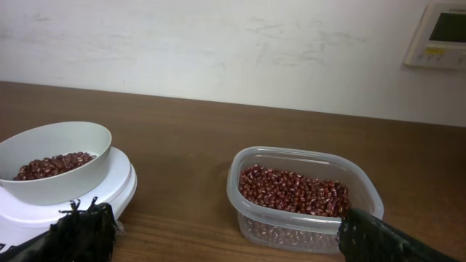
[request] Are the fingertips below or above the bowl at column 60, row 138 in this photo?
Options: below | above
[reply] below
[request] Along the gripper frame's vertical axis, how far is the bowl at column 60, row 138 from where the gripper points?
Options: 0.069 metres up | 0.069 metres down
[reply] 0.069 metres down
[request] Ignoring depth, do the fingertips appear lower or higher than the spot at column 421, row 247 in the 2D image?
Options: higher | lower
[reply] higher
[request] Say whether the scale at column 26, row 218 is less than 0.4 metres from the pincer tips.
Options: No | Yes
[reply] Yes
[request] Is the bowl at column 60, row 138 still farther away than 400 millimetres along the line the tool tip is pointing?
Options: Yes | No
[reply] No
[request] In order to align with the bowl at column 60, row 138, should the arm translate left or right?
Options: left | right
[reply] left
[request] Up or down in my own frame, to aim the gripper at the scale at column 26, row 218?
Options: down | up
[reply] down
